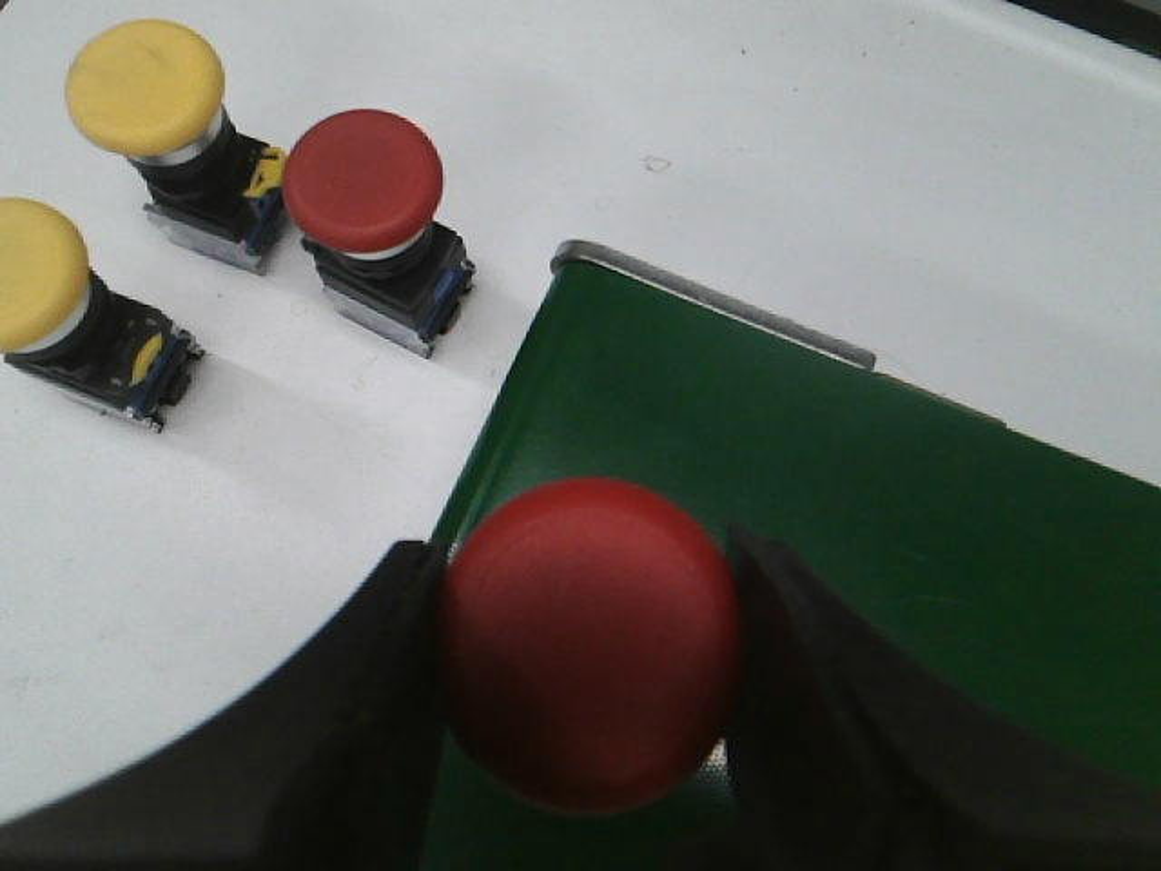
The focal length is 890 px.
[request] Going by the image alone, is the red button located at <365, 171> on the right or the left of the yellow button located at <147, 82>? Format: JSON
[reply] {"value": "right"}
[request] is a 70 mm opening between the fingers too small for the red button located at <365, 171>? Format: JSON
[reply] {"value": false}
